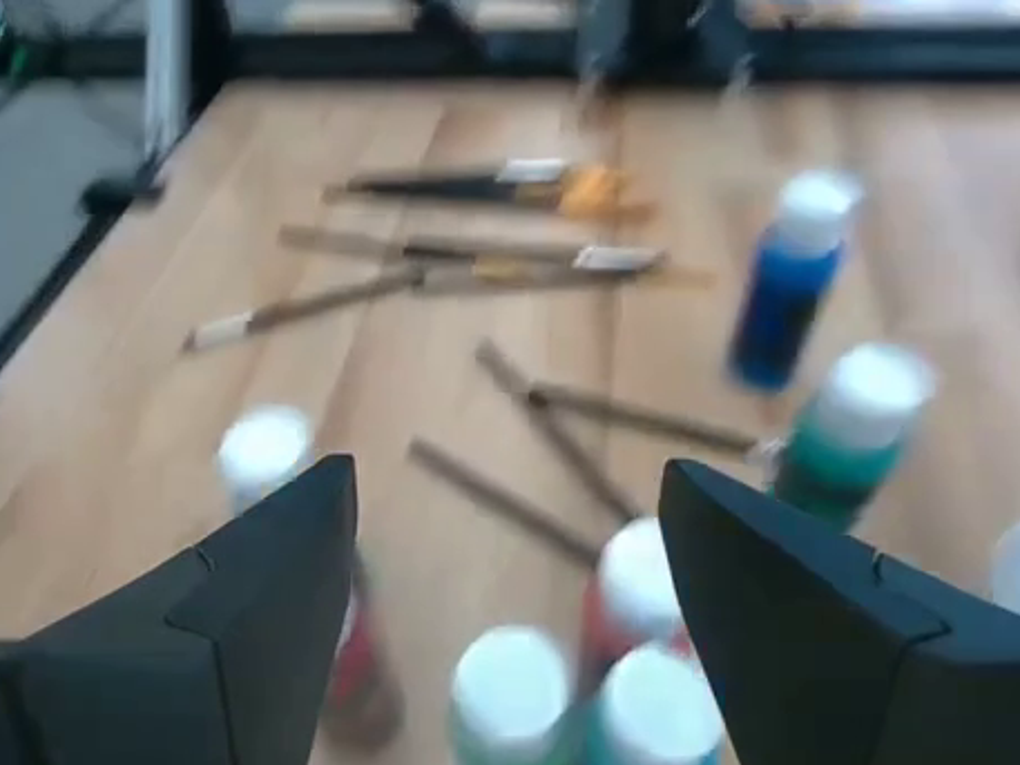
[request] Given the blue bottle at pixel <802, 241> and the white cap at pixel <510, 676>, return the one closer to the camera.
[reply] white cap
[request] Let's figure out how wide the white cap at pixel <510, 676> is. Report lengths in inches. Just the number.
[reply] 1.1
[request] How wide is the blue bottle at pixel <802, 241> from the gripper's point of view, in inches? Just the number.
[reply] 1.2
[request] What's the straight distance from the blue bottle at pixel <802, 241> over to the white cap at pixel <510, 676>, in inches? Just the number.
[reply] 8.5
